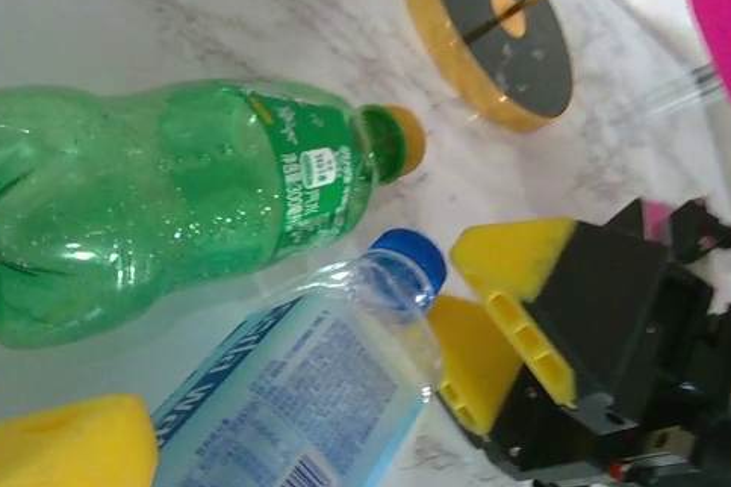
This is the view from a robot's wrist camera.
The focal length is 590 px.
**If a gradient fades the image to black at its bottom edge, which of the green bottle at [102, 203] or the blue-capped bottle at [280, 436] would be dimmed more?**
the blue-capped bottle

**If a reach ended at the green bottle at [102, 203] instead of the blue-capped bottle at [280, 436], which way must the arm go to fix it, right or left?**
right

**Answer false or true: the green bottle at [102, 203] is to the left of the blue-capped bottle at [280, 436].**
true

